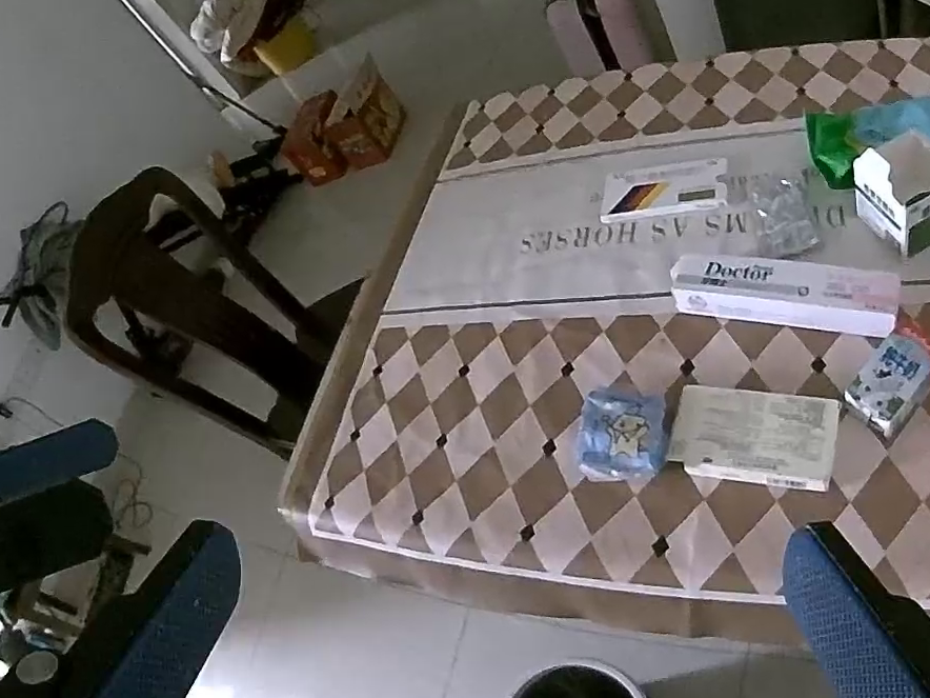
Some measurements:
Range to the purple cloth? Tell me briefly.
There isn't a purple cloth in this view.
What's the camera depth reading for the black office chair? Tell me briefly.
I don't see the black office chair anywhere in the frame.
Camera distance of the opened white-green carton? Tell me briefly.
In this image, the depth of the opened white-green carton is roughly 47.4 cm.
